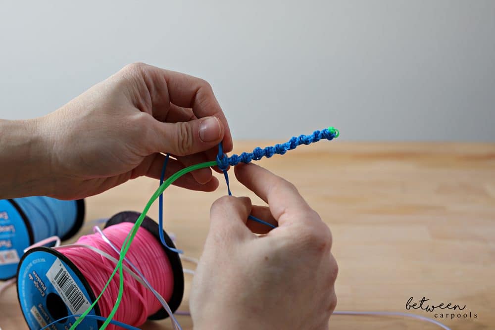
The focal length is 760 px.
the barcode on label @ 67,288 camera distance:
535 mm
